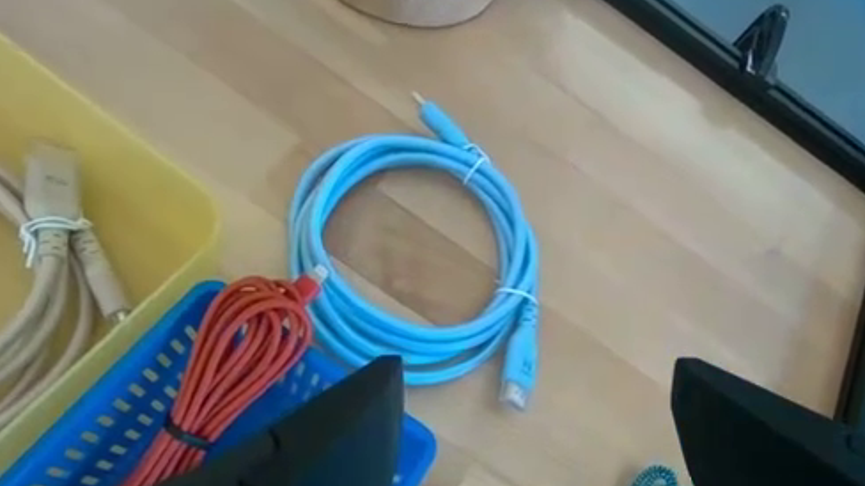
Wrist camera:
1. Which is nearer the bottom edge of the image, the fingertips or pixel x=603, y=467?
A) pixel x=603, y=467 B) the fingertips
A
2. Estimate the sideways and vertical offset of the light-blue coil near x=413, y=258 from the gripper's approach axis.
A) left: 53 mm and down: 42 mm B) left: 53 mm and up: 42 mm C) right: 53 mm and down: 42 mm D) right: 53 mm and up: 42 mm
A
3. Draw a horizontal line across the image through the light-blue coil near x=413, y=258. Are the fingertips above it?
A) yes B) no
B
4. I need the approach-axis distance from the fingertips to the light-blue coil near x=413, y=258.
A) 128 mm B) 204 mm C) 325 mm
B
